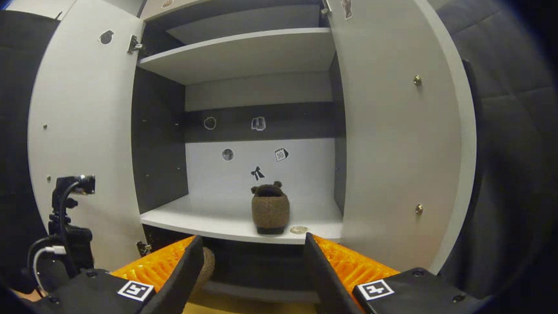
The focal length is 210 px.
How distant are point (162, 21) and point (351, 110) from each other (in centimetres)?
55.7

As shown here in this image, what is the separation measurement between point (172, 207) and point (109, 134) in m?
0.28

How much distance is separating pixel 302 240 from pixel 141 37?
0.66 metres

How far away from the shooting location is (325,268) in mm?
98

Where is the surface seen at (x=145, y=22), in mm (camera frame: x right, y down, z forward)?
(-352, -425, 352)

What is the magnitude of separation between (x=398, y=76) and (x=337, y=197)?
1.481 ft

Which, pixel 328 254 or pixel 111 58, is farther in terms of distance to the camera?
pixel 111 58

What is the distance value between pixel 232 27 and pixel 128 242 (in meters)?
0.72

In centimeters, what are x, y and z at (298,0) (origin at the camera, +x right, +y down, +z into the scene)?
(6.6, -44.4, 37.2)

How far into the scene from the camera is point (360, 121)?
0.846ft

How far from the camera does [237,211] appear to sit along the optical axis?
0.50 metres

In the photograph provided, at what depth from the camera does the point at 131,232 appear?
34.8 centimetres

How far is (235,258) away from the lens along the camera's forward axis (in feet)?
1.75

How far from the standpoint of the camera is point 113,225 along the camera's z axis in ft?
0.98

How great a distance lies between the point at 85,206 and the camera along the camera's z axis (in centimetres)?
23.8

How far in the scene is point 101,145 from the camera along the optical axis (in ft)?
0.95

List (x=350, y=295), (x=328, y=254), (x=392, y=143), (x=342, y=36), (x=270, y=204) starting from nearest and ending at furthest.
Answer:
(x=350, y=295) → (x=328, y=254) → (x=392, y=143) → (x=342, y=36) → (x=270, y=204)

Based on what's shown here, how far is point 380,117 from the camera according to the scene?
194mm

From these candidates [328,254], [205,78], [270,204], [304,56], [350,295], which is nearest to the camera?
[350,295]

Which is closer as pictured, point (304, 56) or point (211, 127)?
point (304, 56)

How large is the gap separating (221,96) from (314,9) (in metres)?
0.42

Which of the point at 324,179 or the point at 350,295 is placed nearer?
the point at 350,295

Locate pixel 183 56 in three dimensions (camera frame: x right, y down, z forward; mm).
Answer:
(-225, -276, 401)
